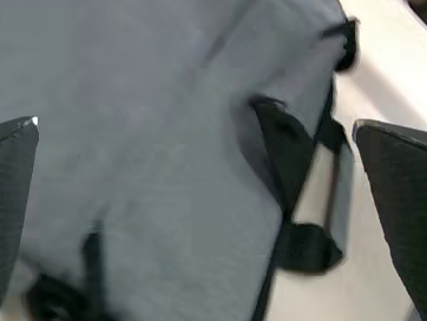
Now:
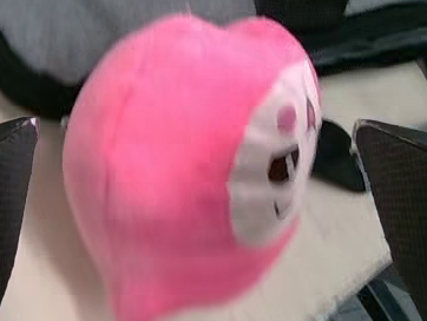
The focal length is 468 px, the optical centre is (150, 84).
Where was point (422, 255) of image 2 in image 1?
on the gripper
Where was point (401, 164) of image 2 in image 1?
on the gripper
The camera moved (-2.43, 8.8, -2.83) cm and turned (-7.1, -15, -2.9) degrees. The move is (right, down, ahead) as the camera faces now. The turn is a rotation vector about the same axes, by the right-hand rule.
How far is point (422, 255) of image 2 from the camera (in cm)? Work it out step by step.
In image 1: it moves with the camera, so can't triangulate
Depth by eye ~ 7.6 cm
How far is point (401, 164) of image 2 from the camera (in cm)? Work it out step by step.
In image 1: it moves with the camera, so can't triangulate
Depth by eye ~ 8.4 cm
